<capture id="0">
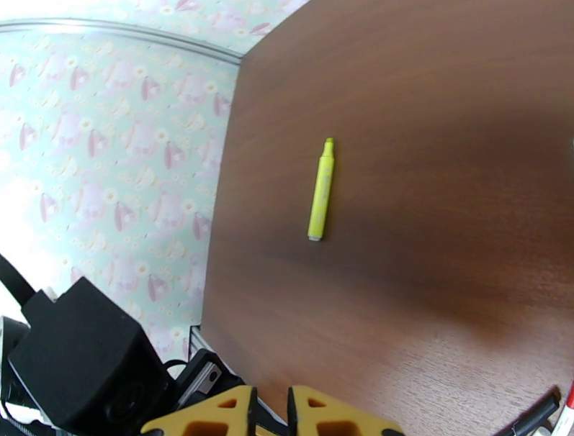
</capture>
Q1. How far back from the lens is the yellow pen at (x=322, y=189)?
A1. About 35.1 centimetres.

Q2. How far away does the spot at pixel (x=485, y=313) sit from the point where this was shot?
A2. About 18.1 centimetres.

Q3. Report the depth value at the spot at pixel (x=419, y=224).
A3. About 24.7 centimetres.

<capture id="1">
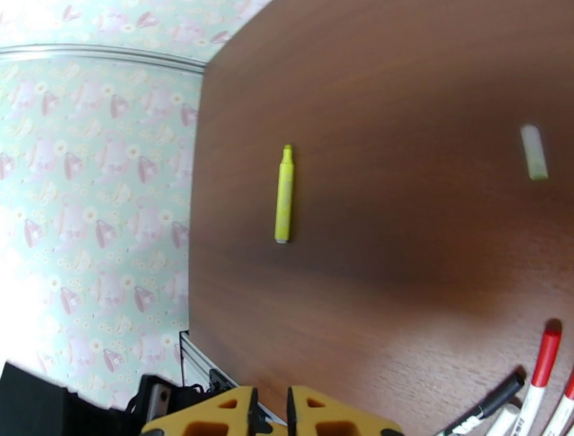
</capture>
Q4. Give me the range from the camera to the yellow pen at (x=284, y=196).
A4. About 37.4 centimetres.

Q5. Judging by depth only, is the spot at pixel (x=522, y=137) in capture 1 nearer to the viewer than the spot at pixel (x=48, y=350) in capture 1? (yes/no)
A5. Yes.

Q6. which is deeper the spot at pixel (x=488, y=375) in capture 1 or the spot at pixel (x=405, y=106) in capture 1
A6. The spot at pixel (x=405, y=106) in capture 1.

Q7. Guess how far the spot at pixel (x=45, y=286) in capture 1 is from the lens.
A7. About 52.1 centimetres.

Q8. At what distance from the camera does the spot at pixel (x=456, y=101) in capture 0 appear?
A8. About 22.3 centimetres.

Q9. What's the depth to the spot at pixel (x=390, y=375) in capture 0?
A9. About 23.9 centimetres.

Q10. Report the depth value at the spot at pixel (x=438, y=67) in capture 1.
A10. About 21.8 centimetres.

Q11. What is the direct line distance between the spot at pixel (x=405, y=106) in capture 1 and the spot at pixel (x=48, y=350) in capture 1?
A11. About 85.5 centimetres.

